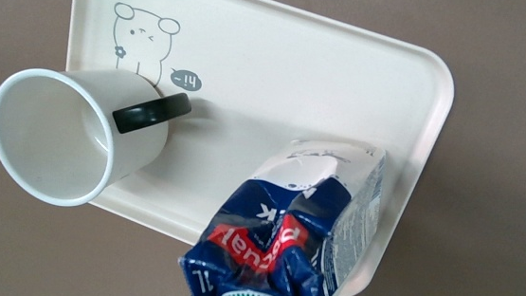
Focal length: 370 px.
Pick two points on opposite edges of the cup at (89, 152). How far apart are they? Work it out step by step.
Physical size ≈ 9.0 cm
Edge pixels: (89, 201), (91, 71)
Size in the image = sqrt((91 - 89)^2 + (201 - 71)^2) = 130 px
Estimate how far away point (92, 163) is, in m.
0.308
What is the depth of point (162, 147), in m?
0.318
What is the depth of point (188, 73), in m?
0.304
